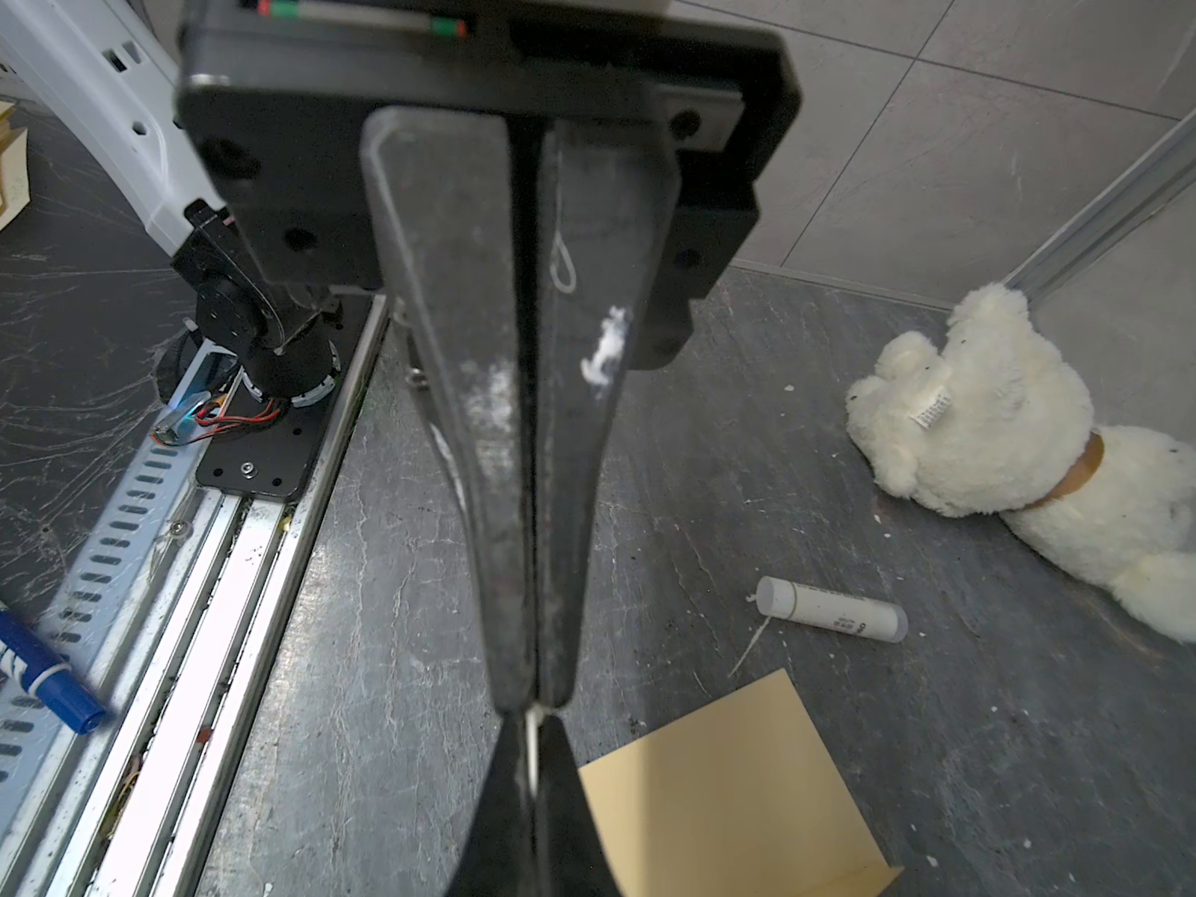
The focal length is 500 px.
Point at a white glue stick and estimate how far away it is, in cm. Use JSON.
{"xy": [784, 600], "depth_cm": 34.5}
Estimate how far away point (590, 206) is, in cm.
8.0
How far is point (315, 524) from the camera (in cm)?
35.7
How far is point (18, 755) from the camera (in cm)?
26.5
